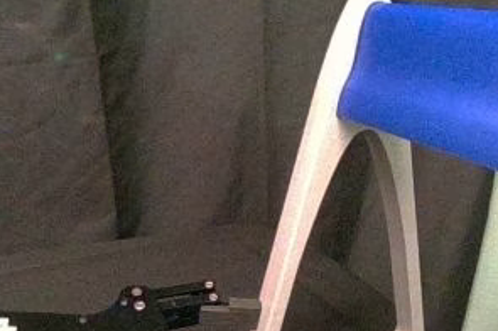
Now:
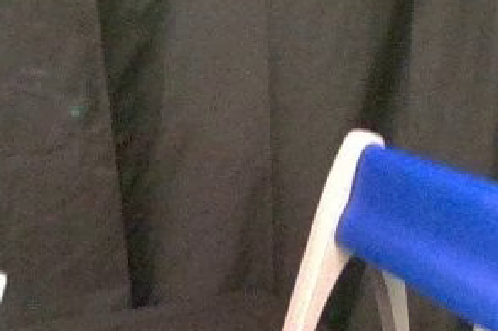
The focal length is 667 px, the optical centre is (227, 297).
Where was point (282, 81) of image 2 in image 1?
out of view
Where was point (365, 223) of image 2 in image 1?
[372, 86]
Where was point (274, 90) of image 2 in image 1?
[267, 0]
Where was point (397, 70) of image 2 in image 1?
out of view
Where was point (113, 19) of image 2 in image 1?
out of view
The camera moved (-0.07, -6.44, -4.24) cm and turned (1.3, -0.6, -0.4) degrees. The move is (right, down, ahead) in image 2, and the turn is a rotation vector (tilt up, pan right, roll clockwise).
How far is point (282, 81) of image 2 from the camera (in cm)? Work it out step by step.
In image 1: out of view, so can't triangulate
Depth ≈ 75.4 cm
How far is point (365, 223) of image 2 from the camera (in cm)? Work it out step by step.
In image 1: (372, 86)
Lens distortion: small
With the camera's turn undone = (372, 86) rotated by (-1.3, 0.6, 0.4) degrees = (380, 103)
Parallax in y = 103 - 223 = -120 px
Pixels from centre = 103 - 297 = -194 px
Depth = (focal length * move down - pixels from centre * move ahead) / parallax = (667 * (-6.44) - (-194) * (-4.24)) / (-120) = (-4295.48 - 822.56) / (-120) = -5118.04 / (-120) = 42.7 cm
